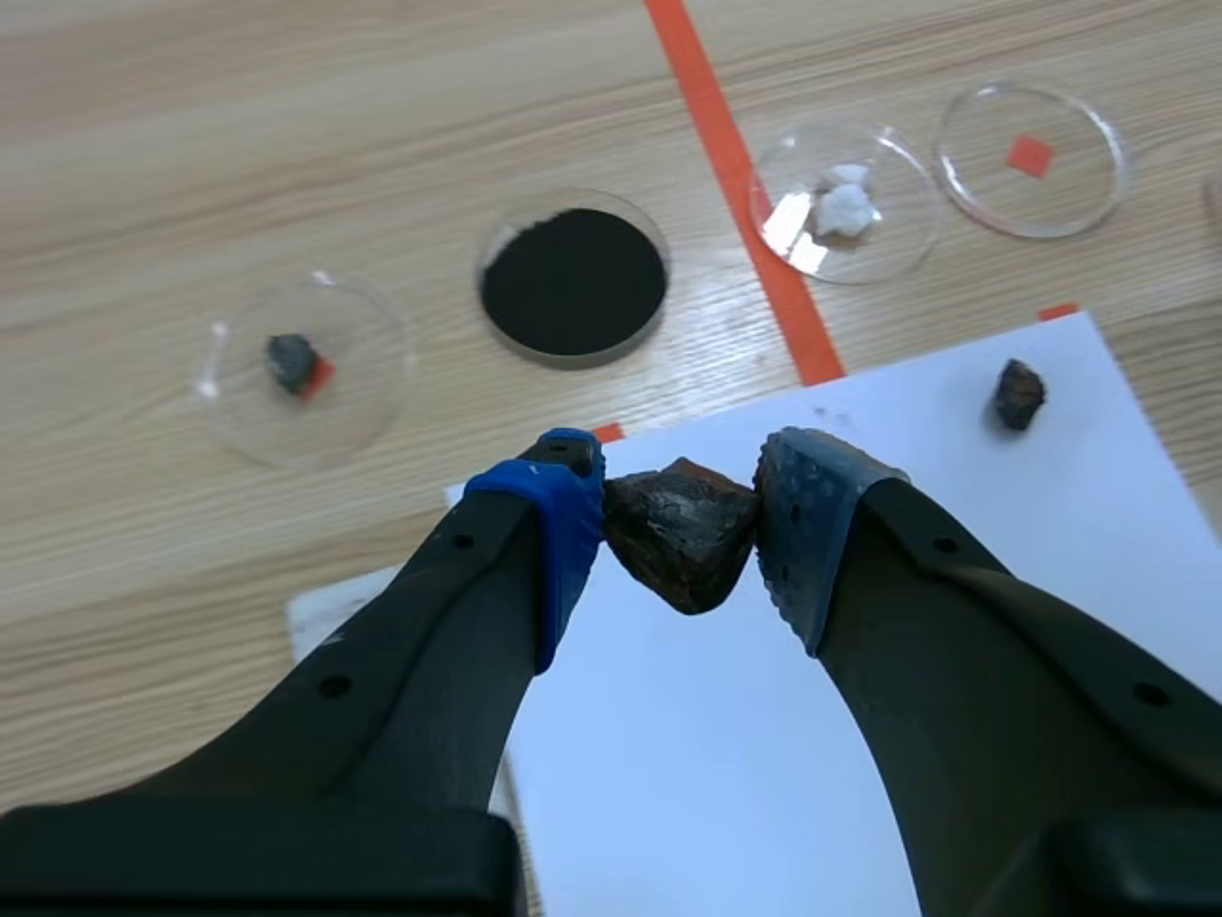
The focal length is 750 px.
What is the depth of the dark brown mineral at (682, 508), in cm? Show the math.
Physical span ≈ 2.5 cm
Opposite edges: (646, 583), (703, 468)
Span in the image = √((703 - 646)² + (583 - 468)²) = 128 px
Depth = focal length × physical span / span in the image = 750 × 2.5 / 128 = 14.6 cm
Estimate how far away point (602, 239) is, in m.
0.352
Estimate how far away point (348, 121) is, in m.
0.381
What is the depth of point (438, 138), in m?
0.377
